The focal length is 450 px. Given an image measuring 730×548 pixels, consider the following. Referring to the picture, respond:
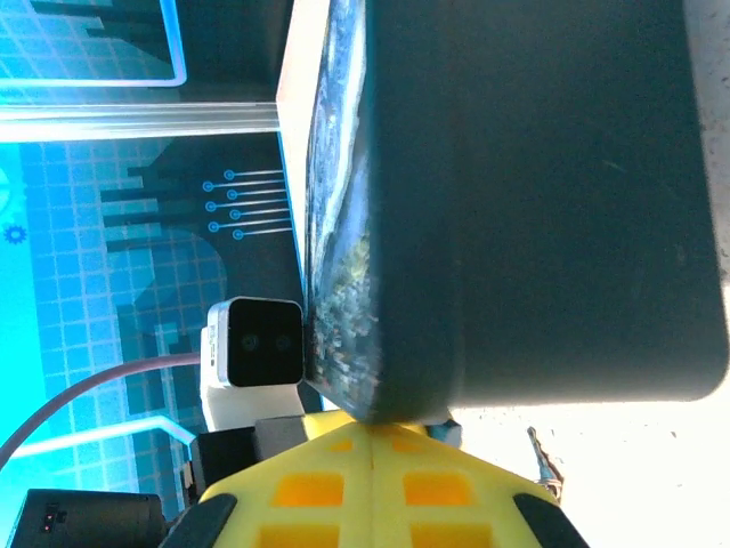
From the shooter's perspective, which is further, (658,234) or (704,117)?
(704,117)

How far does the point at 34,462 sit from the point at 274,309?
669 millimetres

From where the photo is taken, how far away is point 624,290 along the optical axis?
0.09 metres

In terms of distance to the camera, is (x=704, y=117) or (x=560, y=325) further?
(x=704, y=117)

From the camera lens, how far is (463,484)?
6.9cm

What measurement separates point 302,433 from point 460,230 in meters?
0.10

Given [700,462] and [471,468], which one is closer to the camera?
[471,468]

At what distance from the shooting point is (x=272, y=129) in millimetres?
818

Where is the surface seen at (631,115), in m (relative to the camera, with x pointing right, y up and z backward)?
(0.058, 0.036, -0.097)

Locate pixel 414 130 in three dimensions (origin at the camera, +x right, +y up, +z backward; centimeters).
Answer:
(0.8, 2.6, -7.8)

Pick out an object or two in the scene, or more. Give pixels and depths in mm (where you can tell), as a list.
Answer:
- padlock (447,432)
- thin golden-brown key (545,462): 201 mm

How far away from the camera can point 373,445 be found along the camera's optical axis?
0.258 feet

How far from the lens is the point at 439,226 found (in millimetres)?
77

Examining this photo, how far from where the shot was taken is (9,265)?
26.75 inches

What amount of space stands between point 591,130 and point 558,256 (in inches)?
1.18

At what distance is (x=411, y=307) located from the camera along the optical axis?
0.243ft

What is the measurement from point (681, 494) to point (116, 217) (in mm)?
802

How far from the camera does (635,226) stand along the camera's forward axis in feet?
0.30
